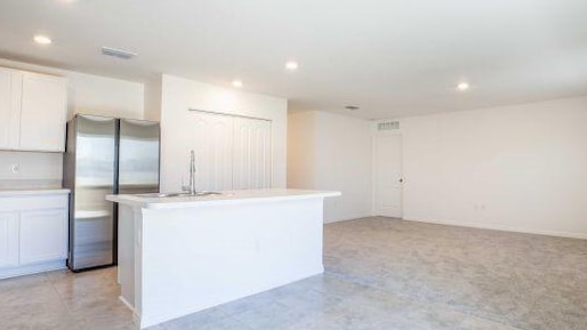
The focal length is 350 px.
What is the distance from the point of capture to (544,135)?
6.06 meters

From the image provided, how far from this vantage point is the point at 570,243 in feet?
17.4

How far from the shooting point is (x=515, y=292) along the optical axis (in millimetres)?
3265

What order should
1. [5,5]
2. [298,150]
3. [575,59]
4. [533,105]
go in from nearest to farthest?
[5,5]
[575,59]
[533,105]
[298,150]

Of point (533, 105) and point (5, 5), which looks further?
point (533, 105)

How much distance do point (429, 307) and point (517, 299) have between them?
87 centimetres

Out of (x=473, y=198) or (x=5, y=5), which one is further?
(x=473, y=198)

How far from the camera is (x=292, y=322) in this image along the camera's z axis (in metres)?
2.75

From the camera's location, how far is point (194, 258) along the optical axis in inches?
119

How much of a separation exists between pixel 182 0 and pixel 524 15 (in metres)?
2.74

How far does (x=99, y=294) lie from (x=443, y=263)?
12.5ft

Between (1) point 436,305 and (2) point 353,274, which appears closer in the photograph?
(1) point 436,305

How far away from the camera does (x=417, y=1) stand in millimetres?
2591

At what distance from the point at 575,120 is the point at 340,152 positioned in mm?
4361

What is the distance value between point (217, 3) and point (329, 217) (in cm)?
556

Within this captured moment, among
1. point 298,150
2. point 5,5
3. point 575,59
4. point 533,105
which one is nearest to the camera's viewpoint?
point 5,5

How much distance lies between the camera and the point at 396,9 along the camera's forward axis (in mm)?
2734

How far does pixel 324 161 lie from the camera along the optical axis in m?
7.55

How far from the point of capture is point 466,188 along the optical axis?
7086 mm

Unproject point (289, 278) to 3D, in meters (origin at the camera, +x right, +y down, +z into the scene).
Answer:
(-0.03, 1.18, 3.70)

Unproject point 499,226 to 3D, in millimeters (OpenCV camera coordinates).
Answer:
(4012, 1196, 6621)

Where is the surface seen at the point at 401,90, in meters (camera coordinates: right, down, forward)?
(1.72, -1.18, 5.48)

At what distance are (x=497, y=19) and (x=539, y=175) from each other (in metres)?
4.50
